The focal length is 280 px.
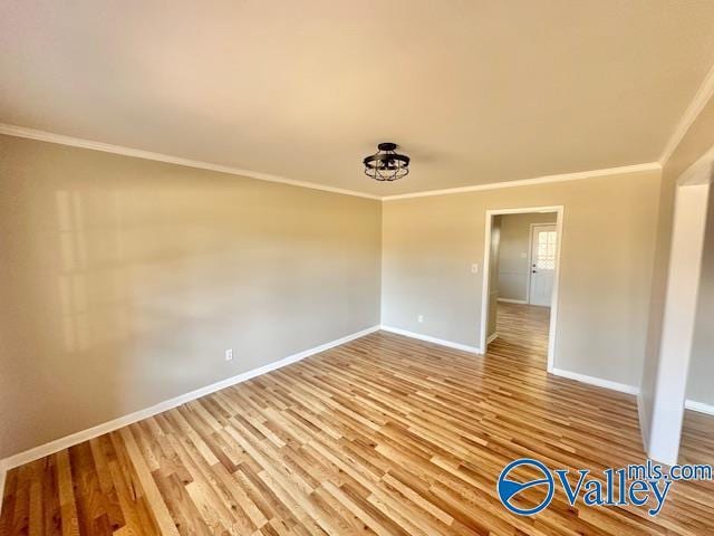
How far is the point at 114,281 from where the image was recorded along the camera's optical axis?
8.09ft

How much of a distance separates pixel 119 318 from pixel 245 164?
1889 millimetres

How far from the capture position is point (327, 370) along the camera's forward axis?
3.71 meters

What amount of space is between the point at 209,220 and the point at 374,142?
6.37 feet

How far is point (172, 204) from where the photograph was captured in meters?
2.77

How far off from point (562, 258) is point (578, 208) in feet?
2.00

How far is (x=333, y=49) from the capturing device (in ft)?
3.98

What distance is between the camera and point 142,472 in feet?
6.72

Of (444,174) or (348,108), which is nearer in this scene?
(348,108)

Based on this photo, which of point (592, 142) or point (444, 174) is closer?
point (592, 142)

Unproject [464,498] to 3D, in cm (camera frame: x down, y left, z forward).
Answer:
(151, -71, 184)

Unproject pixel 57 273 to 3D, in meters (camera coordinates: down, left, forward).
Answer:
(0.04, 2.35, 2.21)

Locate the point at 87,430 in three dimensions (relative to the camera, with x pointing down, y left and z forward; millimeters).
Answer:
(1375, 2282, 2381)

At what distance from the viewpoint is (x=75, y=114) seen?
1.82 m

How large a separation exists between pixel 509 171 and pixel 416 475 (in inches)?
123

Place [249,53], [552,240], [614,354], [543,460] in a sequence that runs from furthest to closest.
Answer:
[552,240] → [614,354] → [543,460] → [249,53]

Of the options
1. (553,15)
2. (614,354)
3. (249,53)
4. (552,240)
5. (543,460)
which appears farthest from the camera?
(552,240)

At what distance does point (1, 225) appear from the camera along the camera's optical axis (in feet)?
6.52

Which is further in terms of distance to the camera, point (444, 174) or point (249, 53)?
point (444, 174)

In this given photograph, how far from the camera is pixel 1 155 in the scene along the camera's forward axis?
1.98 m

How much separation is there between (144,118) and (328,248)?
2694 millimetres

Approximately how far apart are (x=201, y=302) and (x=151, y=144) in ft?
5.08

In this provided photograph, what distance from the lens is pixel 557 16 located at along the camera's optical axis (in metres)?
1.01
